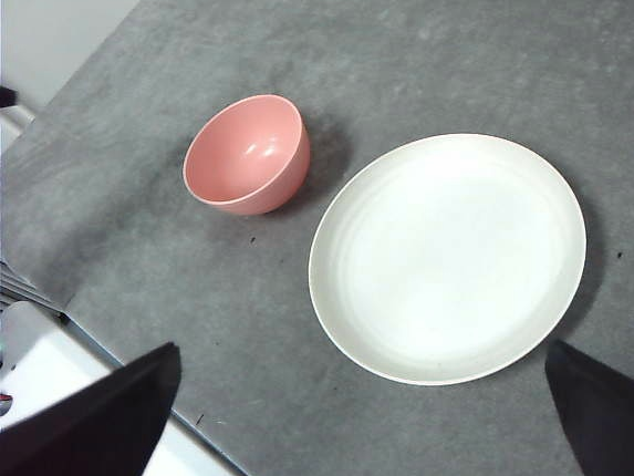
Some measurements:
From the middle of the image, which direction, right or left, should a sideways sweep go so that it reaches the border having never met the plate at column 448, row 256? Left
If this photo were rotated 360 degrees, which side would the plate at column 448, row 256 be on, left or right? Right
